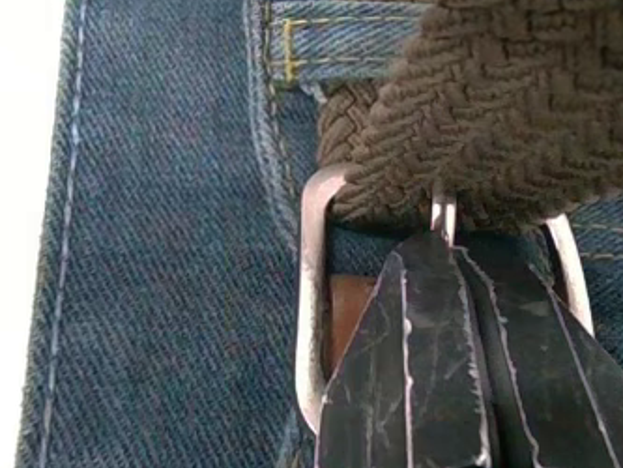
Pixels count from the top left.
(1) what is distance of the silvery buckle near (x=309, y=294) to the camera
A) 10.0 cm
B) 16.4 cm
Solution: A
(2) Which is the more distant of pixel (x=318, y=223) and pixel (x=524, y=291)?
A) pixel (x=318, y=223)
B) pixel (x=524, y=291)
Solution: A
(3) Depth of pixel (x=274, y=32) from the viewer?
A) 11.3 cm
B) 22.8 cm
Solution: A
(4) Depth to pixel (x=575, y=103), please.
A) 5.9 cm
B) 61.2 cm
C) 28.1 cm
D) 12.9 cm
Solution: A
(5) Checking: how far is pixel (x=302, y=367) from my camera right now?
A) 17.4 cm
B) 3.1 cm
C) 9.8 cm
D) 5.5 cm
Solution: C
